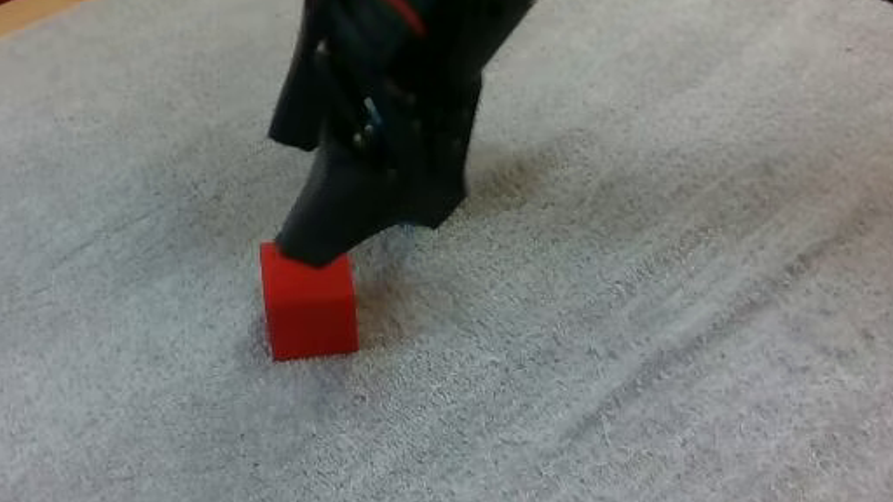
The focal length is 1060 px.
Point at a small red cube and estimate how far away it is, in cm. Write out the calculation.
Pixel: (309, 302)
Edges: (266, 302), (352, 293)
Apparent span = sqrt((352 - 266)^2 + (302 - 293)^2) = 86 px
True span: about 3.7 cm
Depth = focal length * true span / apparent span = 1060 * 3.7 / 86 = 45.6 cm
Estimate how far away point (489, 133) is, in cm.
60.0
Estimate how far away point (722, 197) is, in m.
0.56
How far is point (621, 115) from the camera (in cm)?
61.1
